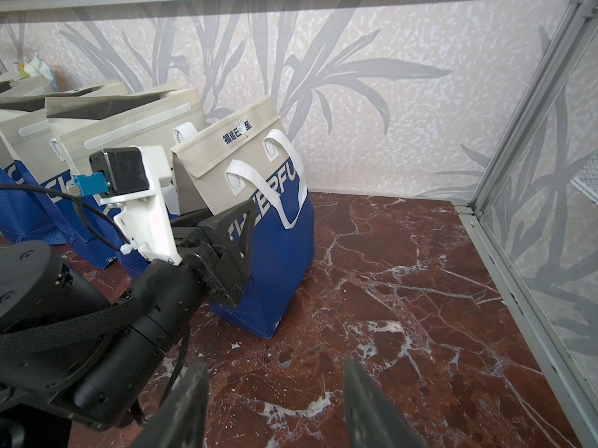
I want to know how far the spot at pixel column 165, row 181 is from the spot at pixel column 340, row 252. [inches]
14.7 in
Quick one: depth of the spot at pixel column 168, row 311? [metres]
0.184 m
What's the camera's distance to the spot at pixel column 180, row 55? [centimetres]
53.6 cm
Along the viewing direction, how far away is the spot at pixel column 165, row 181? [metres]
0.194 m
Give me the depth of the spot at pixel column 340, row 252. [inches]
19.9 in
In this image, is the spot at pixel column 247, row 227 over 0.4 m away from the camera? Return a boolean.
False
